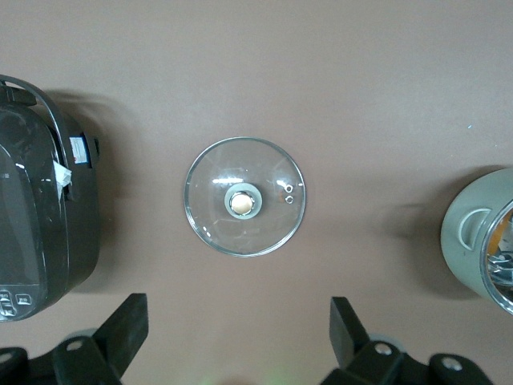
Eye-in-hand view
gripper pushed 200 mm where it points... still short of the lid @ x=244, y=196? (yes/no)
yes
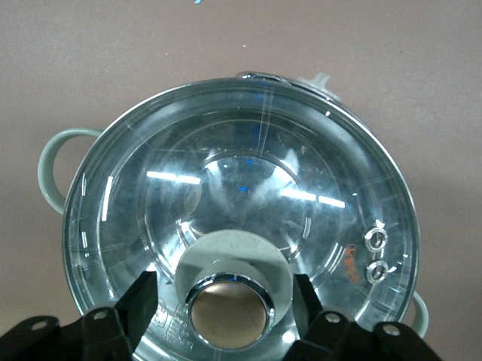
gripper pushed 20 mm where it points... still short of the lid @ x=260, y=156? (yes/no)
yes
